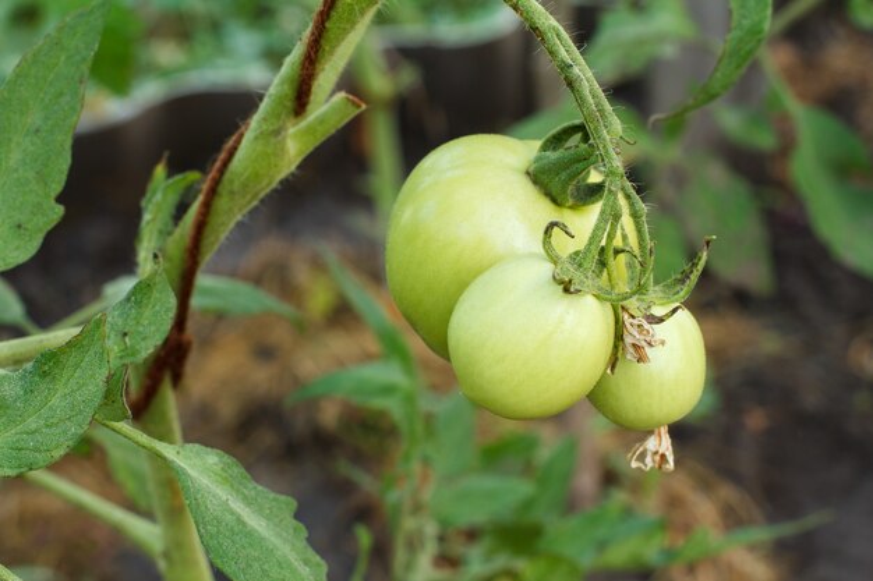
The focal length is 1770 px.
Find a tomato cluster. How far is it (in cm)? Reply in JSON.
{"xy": [518, 294], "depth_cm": 41.8}
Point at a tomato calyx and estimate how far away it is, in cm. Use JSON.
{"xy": [590, 265], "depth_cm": 41.7}
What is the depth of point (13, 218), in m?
0.452
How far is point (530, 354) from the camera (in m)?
0.417
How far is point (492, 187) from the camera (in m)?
0.447
